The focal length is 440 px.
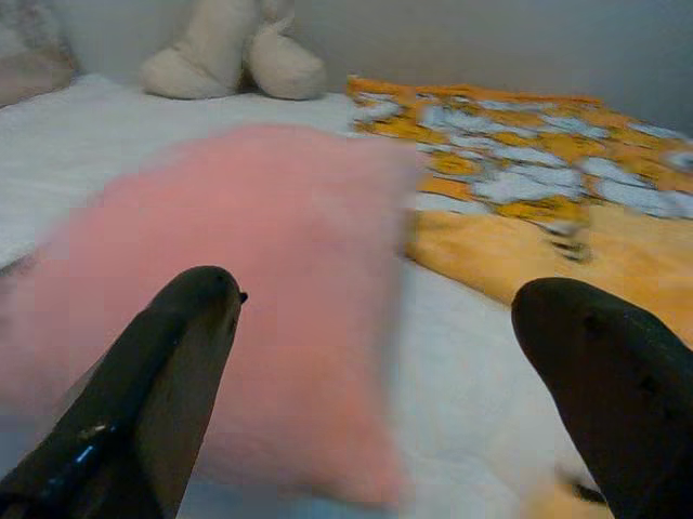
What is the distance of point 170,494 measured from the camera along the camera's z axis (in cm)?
6.7

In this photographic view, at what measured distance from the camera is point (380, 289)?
11.00 inches

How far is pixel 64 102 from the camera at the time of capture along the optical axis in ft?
3.200

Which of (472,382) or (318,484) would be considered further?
(472,382)

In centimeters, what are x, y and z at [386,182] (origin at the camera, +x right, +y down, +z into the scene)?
(3.3, -6.1, 36.2)

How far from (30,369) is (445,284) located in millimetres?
340

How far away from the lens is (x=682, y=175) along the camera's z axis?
758 mm

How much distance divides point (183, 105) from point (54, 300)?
900 millimetres

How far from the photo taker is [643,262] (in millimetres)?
429

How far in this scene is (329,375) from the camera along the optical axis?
0.205 m

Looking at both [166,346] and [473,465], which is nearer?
[166,346]

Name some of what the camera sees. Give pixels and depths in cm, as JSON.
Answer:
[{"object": "pillow", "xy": [309, 292], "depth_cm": 23.2}]

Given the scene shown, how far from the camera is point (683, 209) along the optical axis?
630 mm

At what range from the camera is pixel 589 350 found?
0.253ft

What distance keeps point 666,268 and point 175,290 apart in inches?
18.44

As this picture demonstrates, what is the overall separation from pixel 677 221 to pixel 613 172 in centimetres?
18.9

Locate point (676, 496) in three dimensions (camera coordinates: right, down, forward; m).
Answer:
(0.046, 0.033, 0.061)

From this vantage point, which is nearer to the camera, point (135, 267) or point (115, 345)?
point (115, 345)
